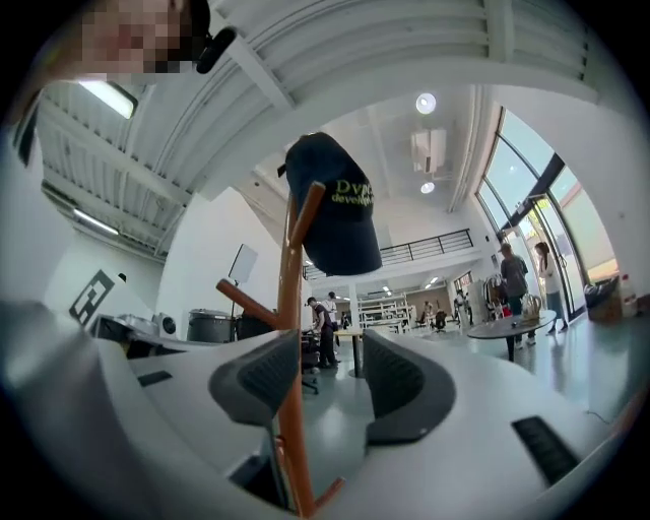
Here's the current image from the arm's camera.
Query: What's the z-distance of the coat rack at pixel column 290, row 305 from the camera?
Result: 19.3 centimetres
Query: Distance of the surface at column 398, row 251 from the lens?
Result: 518.5 centimetres
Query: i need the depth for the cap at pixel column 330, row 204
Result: 19.4 centimetres
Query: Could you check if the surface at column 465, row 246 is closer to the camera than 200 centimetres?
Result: No
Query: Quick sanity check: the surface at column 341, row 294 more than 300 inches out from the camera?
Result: No
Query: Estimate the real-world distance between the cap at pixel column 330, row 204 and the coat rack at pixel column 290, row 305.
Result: 14.1 centimetres
